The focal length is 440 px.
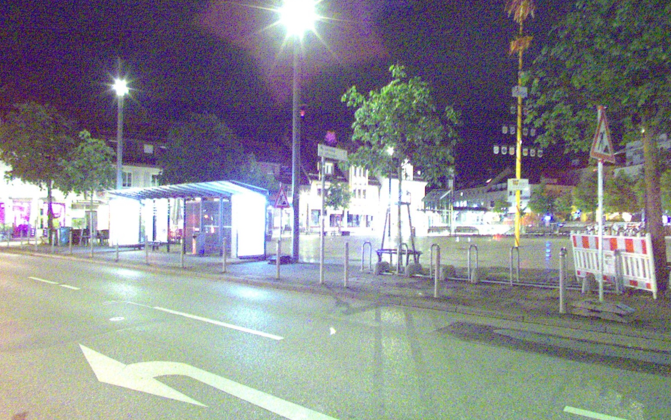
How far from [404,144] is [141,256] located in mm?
11315

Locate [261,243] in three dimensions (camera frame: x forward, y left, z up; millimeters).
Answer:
(14923, 2515, -1100)

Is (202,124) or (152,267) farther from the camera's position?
(202,124)

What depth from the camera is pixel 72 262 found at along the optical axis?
51.1 feet

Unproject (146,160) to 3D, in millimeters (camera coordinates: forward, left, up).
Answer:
(40202, 17545, 4426)

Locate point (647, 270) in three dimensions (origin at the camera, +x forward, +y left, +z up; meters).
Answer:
(8.21, -5.43, -1.04)

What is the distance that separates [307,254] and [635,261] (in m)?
11.9

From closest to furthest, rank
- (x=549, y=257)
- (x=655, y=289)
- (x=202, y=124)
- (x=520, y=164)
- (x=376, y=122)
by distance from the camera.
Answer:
1. (x=655, y=289)
2. (x=376, y=122)
3. (x=549, y=257)
4. (x=520, y=164)
5. (x=202, y=124)

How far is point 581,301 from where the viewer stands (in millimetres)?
6935

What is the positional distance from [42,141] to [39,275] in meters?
18.6

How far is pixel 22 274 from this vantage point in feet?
37.3

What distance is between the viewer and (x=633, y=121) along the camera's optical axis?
8322 mm

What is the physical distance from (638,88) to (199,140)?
29132 mm

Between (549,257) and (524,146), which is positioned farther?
(524,146)

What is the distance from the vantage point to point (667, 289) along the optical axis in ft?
28.0

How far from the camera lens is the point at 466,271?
1202cm

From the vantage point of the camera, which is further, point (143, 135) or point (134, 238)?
point (143, 135)

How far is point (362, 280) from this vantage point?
33.9 ft

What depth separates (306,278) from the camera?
419 inches

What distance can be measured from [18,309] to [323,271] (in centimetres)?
708

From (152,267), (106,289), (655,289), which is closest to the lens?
(655,289)

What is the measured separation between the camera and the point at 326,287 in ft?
30.2

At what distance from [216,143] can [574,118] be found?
2663cm
